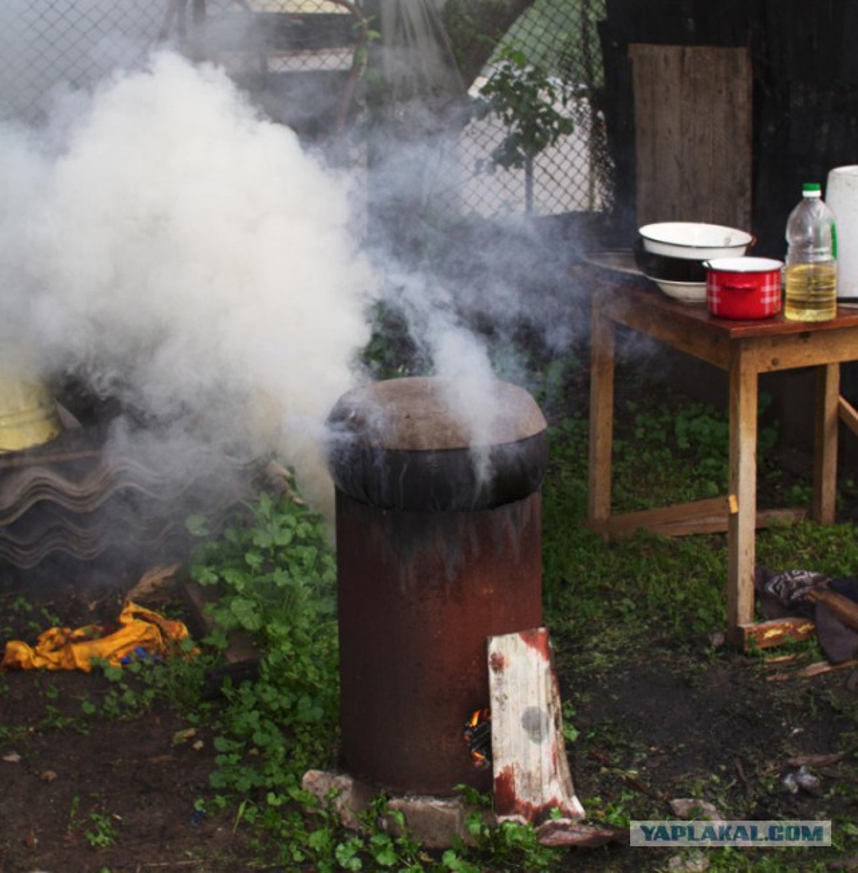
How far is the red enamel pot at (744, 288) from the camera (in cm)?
435.9
